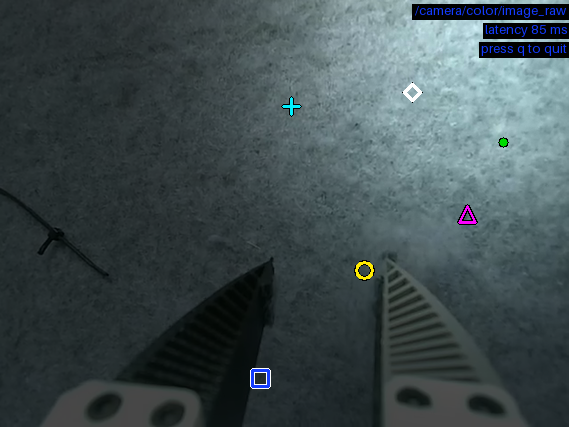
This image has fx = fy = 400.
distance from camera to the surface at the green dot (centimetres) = 14.7
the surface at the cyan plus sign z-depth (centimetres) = 16.9
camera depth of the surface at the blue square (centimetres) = 15.8
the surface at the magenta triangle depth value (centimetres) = 14.7
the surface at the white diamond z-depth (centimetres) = 15.7
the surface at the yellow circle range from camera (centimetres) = 15.3
